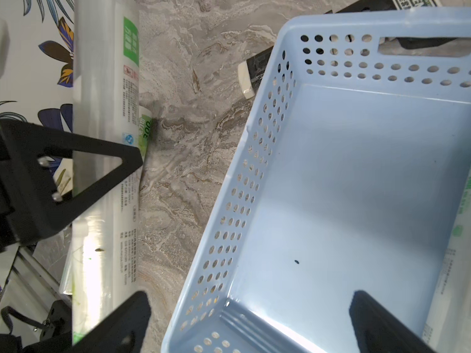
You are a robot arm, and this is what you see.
I need to move sideways to line up with the basket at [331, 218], and the move is 8.6 centimetres to the right.
The axial distance from the jaws to the basket is 13.5 centimetres.
